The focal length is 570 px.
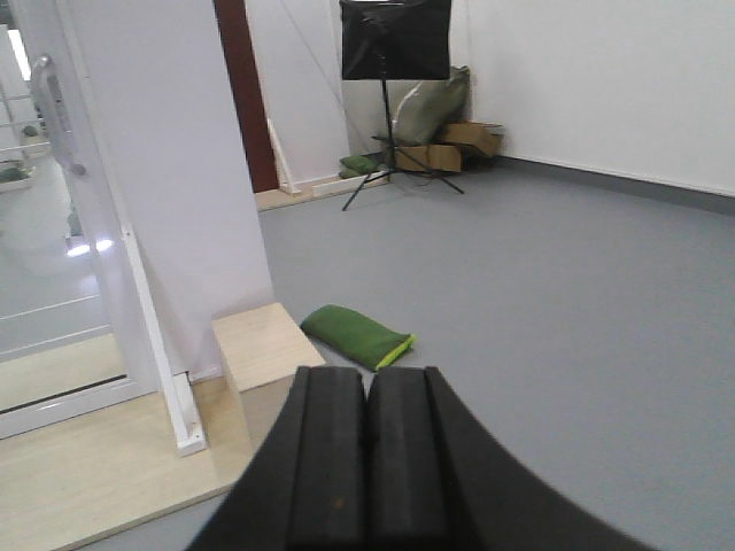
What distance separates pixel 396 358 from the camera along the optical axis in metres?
1.871

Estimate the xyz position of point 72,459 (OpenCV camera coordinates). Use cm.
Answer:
(-79.6, 55.2, 156.7)

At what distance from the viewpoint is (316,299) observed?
7.969 feet

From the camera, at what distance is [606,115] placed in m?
3.148

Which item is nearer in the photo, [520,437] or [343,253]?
[520,437]

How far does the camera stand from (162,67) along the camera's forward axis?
1.632m

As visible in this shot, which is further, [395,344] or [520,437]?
[395,344]

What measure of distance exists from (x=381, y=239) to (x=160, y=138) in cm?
156.9

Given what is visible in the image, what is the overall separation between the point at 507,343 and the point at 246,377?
34.42 inches

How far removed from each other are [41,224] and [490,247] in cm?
188.1

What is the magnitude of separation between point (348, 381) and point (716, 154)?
3.067 m

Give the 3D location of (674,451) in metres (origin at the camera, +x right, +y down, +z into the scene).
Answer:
(0.722, 0.452, 1.331)

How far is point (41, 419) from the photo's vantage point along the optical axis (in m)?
1.731

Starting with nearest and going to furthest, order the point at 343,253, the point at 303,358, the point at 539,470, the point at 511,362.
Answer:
the point at 539,470, the point at 303,358, the point at 511,362, the point at 343,253

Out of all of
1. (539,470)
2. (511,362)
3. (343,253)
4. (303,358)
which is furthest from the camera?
(343,253)

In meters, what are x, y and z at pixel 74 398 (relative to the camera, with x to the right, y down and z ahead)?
(-0.887, 0.432, 1.753)

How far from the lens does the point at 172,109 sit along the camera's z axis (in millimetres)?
1671

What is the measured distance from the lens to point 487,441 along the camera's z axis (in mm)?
98

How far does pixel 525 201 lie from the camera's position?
131.63 inches

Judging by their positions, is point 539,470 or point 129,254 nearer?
point 539,470

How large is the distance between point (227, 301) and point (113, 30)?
2.802 ft

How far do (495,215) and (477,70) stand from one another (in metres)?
1.417

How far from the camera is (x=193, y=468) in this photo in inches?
57.54
